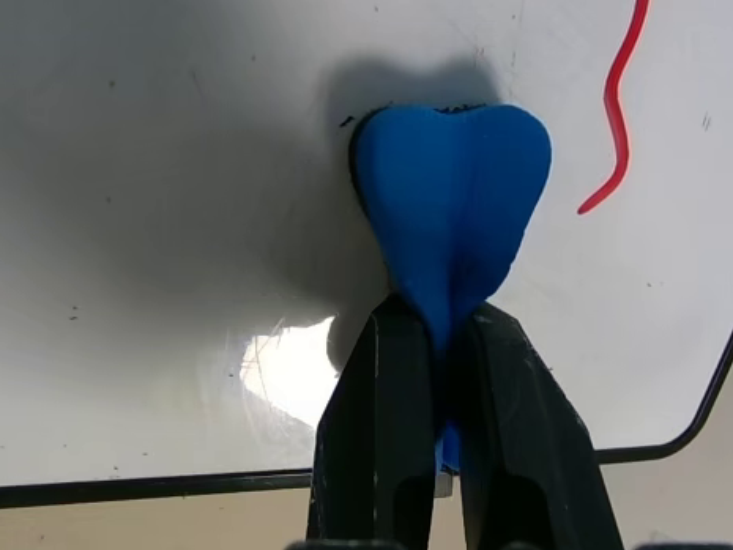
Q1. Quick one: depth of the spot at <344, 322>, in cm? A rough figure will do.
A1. About 13 cm from the camera.

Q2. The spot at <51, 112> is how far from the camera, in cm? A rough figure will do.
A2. Around 10 cm.

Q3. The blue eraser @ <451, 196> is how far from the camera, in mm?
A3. 108 mm from the camera.

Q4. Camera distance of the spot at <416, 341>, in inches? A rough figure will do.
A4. It's roughly 4 in from the lens.

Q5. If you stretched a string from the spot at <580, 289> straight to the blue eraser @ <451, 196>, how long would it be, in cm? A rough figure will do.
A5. They're about 5 cm apart.

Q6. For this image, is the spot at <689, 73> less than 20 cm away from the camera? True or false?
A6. true

